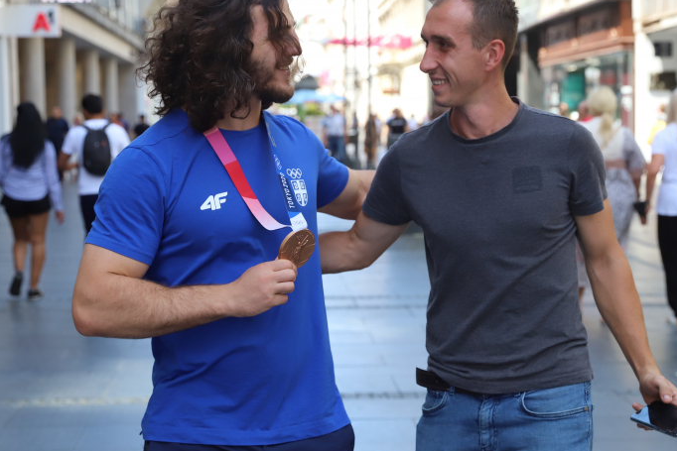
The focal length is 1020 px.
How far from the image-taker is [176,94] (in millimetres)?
2231

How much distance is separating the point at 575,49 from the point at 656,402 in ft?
86.8

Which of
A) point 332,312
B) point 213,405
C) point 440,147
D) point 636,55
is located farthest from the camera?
point 636,55

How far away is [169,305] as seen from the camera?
205 cm

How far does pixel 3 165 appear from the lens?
9.41 meters

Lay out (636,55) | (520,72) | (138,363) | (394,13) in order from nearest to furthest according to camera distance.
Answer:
(138,363)
(636,55)
(520,72)
(394,13)

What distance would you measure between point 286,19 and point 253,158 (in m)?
0.31

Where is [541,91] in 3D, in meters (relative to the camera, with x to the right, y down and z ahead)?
(6.60, -4.36, 32.75)

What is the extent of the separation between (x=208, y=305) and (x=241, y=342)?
14 centimetres

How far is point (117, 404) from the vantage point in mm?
5768

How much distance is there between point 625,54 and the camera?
24.9 meters

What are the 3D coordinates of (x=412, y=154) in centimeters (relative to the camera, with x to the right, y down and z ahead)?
(19, -18, 262)

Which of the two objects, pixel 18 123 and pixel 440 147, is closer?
pixel 440 147

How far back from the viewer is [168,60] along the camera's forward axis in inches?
87.4

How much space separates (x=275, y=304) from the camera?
6.78 ft

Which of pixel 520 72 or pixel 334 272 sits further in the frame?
pixel 520 72

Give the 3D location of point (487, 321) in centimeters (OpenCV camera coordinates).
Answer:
(37, 24, 250)

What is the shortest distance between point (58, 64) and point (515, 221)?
31787 millimetres

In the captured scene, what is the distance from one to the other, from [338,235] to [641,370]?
2.88 feet

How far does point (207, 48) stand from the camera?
2.14m

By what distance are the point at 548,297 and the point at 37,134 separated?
301 inches

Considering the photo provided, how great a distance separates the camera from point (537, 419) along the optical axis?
2.43m

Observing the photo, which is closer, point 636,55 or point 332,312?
point 332,312
